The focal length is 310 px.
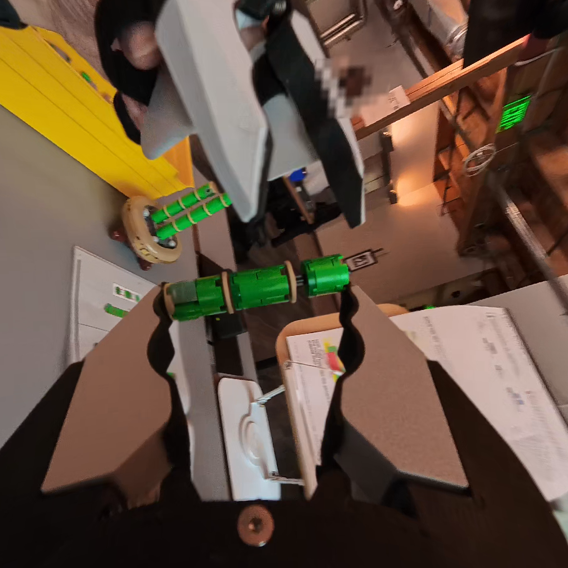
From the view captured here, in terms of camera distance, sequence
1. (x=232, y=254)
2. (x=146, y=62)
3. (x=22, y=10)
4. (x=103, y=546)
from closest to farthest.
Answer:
(x=103, y=546) < (x=146, y=62) < (x=22, y=10) < (x=232, y=254)

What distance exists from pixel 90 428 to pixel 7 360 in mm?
265

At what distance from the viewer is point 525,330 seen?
3.969 meters

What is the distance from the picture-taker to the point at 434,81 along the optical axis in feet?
10.883

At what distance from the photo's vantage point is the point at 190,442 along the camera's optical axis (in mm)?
389

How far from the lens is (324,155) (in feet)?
0.511

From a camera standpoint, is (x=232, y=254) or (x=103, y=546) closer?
(x=103, y=546)

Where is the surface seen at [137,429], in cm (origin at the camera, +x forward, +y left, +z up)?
(6.5, 3.3, -3.3)

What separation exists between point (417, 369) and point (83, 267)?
0.384 meters

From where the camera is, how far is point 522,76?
11.134ft

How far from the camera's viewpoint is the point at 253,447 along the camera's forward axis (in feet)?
1.738

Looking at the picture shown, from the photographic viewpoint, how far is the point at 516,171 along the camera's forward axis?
4797 mm

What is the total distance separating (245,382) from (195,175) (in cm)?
51.3

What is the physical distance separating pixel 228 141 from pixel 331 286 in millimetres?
65

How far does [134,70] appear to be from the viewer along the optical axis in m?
0.127

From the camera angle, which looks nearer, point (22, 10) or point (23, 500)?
point (23, 500)

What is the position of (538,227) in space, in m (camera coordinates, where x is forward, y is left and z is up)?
(4.845, -3.632, 0.774)

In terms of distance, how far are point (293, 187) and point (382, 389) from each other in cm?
246.5

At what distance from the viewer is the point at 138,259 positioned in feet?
1.483

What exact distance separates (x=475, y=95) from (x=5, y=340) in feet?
20.700

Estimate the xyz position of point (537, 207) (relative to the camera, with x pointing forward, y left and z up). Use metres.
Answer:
(4.866, -3.602, 1.060)

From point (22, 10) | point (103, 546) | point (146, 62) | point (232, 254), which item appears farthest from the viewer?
point (232, 254)

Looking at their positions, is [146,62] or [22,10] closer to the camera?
[146,62]
